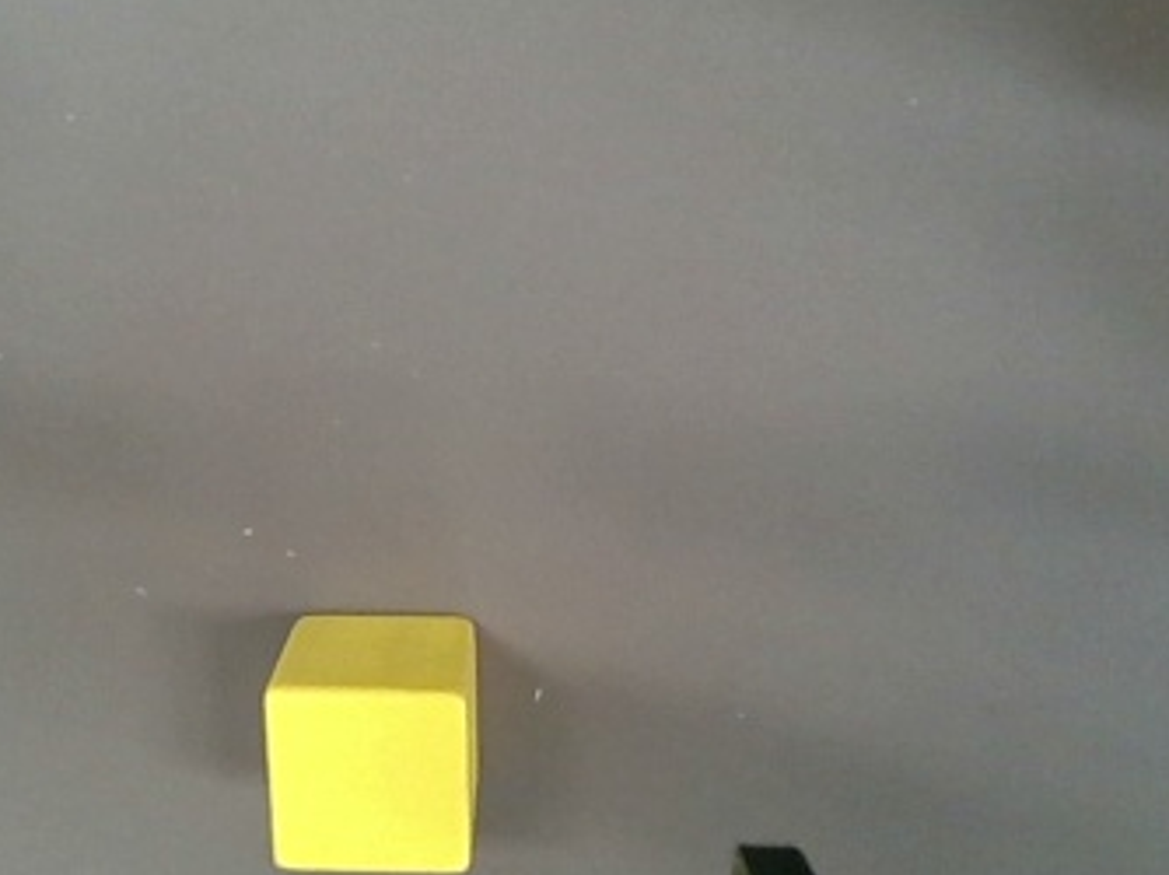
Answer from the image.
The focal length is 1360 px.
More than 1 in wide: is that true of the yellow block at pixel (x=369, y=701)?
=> Yes
